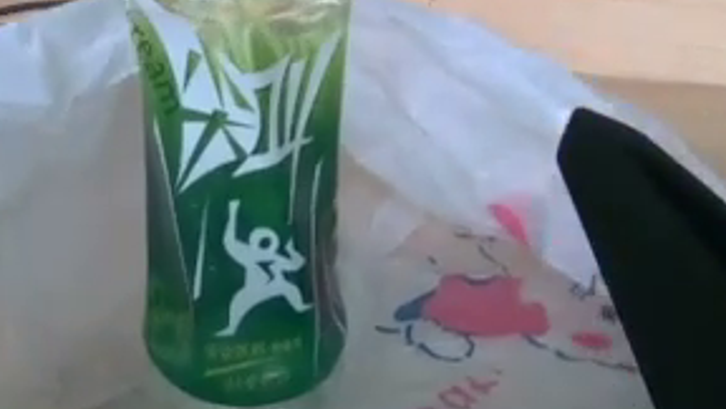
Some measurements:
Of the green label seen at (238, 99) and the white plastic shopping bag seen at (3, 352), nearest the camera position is the green label.
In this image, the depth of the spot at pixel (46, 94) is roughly 0.248 metres.
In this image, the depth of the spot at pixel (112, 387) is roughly 0.296 metres.
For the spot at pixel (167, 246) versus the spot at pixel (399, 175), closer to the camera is the spot at pixel (167, 246).
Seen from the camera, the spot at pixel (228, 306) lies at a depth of 0.259 metres.
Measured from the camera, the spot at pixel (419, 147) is 0.367 metres away.
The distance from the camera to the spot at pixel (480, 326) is 0.350 metres.
